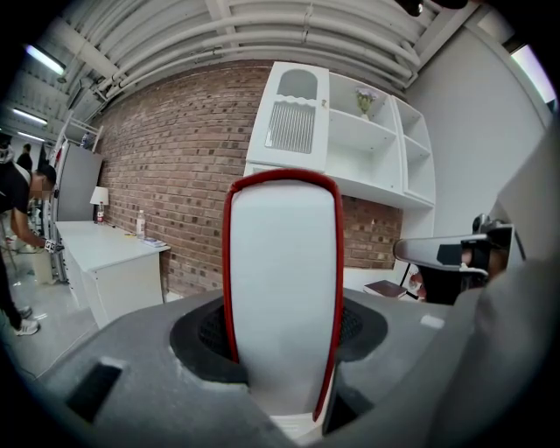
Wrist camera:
Operator: Please tell me the depth of the spot at 377,189 as seen from the camera.
Options: 286mm | 492mm | 847mm | 166mm
Robot: 492mm
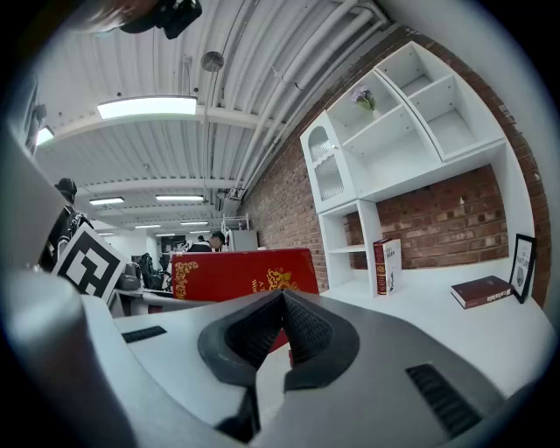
Operator: Please tell me the depth of the spot at 353,183 as seen from the camera.
Options: 1317mm | 2861mm | 6214mm | 606mm
Robot: 606mm
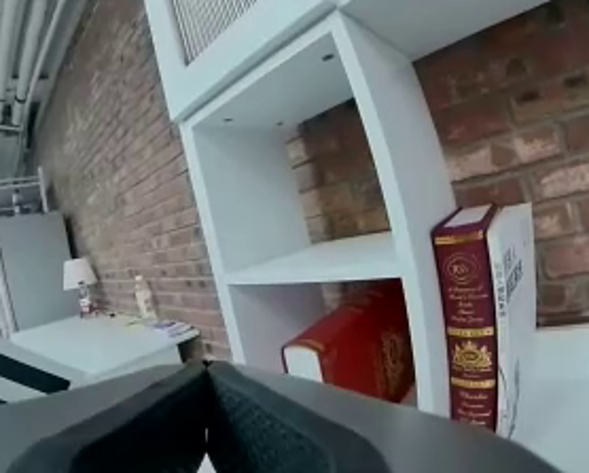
Operator: Please tell me the depth of the spot at 397,60 as seen from the camera.
Options: 186mm | 383mm
Robot: 383mm
